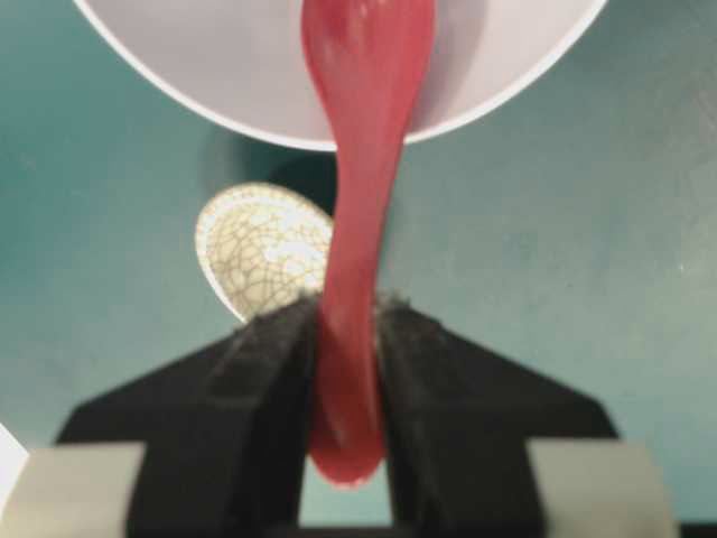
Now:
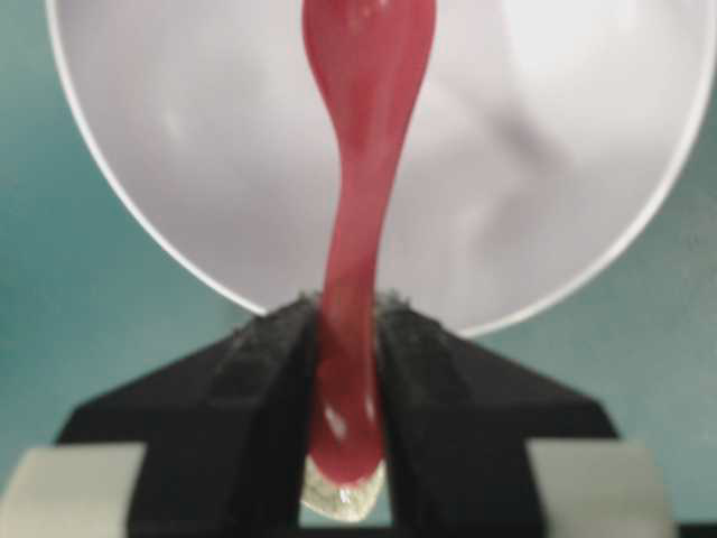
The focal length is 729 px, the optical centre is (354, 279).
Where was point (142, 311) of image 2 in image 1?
[120, 170]
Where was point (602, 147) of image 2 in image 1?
out of view
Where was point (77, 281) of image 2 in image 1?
[53, 142]
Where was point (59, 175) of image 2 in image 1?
[26, 26]
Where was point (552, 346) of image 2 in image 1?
[529, 184]
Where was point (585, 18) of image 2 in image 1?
out of view
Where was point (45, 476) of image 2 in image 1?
on the gripper
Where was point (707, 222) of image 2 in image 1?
[683, 39]
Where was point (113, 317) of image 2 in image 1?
[92, 179]
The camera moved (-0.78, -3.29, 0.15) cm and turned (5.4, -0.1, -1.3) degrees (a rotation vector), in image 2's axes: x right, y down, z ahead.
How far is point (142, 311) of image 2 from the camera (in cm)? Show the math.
In image 1: (120, 170)
Lens distortion: small
With the camera's turn undone = (120, 170) rotated by (-5.4, 0.1, 1.3) degrees = (125, 234)
Disparity in y = 234 − 311 = -77 px
Pixels from centre = 234 − 279 = -45 px
Depth = (focal length × move down − pixels from centre × move ahead) / disparity = (729 × (-3.29) − (-45) × 0.15) / (-77) = (-2398.41 − (-6.75)) / (-77) = -2391.66 / (-77) = 31.1 cm
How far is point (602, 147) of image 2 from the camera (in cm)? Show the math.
In image 1: out of view, so can't triangulate
Depth ≈ 18.7 cm
